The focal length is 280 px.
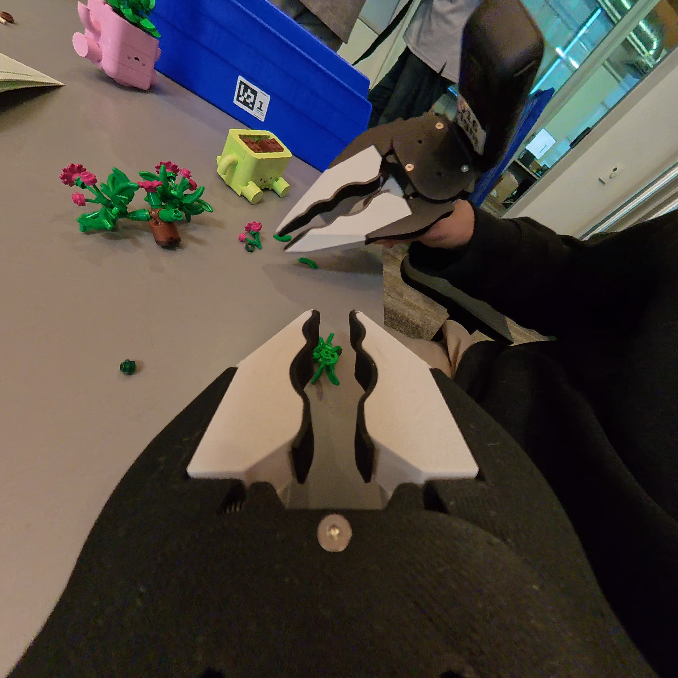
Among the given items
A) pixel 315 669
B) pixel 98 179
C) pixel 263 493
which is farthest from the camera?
pixel 98 179

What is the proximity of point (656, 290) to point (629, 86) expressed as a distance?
586.9 centimetres

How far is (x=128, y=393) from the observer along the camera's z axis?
138mm

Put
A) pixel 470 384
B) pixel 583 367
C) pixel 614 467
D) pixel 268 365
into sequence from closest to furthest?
pixel 268 365
pixel 614 467
pixel 583 367
pixel 470 384

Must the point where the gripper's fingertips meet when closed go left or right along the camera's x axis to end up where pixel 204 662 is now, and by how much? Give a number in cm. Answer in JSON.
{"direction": "left", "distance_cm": 1.8}

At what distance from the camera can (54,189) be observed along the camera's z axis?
0.597 feet

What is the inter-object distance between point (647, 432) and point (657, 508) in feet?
0.157

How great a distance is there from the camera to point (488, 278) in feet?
1.036

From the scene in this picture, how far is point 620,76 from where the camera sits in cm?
364.3

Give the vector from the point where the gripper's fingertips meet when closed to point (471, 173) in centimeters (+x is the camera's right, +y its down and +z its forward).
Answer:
(10.1, -11.2, 6.4)

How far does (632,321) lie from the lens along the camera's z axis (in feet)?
0.802

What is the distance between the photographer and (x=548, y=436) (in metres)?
0.213

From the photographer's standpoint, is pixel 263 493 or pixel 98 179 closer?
pixel 263 493

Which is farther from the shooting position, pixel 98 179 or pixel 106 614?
pixel 98 179

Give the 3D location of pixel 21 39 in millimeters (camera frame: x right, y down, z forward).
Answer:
(-281, -265, 252)

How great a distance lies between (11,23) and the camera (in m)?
0.258

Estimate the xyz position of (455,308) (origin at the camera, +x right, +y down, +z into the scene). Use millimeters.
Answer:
(190, -50, 464)

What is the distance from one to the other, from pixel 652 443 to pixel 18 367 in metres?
0.332

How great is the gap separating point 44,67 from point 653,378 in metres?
0.532

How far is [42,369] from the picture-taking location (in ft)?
0.417

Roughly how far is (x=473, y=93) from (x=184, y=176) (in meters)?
0.193

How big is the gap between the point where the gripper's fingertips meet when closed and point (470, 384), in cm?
20.7

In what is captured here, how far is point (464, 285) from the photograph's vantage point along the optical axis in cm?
33.3

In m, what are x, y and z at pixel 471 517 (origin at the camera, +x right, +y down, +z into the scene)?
(0.026, 0.035, 0.056)

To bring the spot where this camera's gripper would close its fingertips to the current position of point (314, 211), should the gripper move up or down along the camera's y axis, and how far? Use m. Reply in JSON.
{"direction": "up", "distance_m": 0.087}

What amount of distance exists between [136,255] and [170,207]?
40mm

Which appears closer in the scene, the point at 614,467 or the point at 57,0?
the point at 614,467
